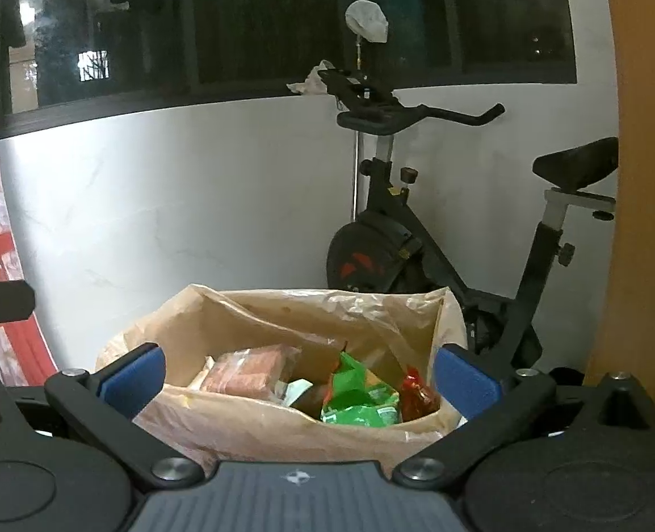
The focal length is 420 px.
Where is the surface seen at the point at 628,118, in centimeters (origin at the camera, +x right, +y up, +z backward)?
(44.8, 20.7, -47.8)

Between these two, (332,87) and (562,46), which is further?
(332,87)

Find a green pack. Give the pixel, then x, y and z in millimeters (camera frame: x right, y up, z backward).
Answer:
[358, 402], at (28, -119, -354)

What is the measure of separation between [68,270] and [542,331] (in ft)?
5.166

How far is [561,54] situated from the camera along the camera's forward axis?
1.094 m

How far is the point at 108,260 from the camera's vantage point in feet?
4.265

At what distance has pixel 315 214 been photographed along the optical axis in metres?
1.851

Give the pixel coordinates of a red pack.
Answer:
(420,397)

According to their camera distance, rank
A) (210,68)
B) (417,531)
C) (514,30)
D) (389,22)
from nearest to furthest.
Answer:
1. (417,531)
2. (514,30)
3. (210,68)
4. (389,22)

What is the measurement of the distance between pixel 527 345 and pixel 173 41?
5.396ft

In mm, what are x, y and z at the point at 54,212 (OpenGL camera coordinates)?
(-860, 161, -1129)

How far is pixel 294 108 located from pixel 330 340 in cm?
141.2

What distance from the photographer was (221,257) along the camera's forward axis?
159.1cm

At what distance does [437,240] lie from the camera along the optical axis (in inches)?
67.32

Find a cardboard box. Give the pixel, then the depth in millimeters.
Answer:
(256, 431), 280 millimeters

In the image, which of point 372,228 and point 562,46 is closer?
point 562,46

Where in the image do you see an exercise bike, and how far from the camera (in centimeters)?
(420, 243), 142.6 centimeters

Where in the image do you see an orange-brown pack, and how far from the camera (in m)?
(253, 368), 0.443 m

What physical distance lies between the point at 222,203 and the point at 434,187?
840 mm

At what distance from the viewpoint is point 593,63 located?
98.8cm

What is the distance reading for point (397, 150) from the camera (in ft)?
4.940

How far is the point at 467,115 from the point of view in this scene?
131.0 cm
